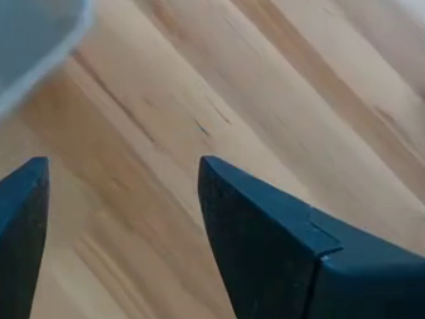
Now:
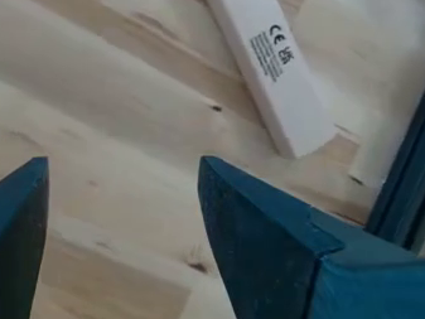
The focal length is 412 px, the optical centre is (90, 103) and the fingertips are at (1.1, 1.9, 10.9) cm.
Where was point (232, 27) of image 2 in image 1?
out of view
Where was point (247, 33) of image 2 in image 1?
out of view
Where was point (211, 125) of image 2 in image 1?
[424, 238]
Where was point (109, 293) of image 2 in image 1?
out of view
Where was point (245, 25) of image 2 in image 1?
out of view
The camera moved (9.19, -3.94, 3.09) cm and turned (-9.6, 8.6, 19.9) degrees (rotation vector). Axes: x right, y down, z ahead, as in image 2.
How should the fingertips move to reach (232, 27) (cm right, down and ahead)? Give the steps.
Match in image 1: out of view, so can't triangulate
Depth ≈ 21.6 cm
Right of the camera = (x − centre x) × depth ÷ focal length = (232 − 90) × 21.6 ÷ 412 = 7.4 cm
Down from the camera = (y − centre y) × depth ÷ focal length = (27 − 103) × 21.6 ÷ 412 = -4.0 cm
From the fingertips = (right, down, depth) − fingertips = (7.4, -4.0, 21.6) − (1.1, 1.9, 10.9) = (6.3, -5.9, 10.7) cm
Would the fingertips close on that exact spot? no
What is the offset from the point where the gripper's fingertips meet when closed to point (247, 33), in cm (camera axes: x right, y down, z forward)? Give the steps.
Match in image 1: out of view, so can't triangulate
Depth ≈ 21.5 cm
Right of the camera = (x − centre x) × depth ÷ focal length = (247 − 90) × 21.5 ÷ 412 = 8.2 cm
Down from the camera = (y − centre y) × depth ÷ focal length = (33 − 103) × 21.5 ÷ 412 = -3.7 cm
From the fingertips = (right, down, depth) − fingertips = (8.2, -3.7, 21.5) − (1.1, 1.9, 10.9) = (7.1, -5.6, 10.6) cm
Would the fingertips close on that exact spot? no
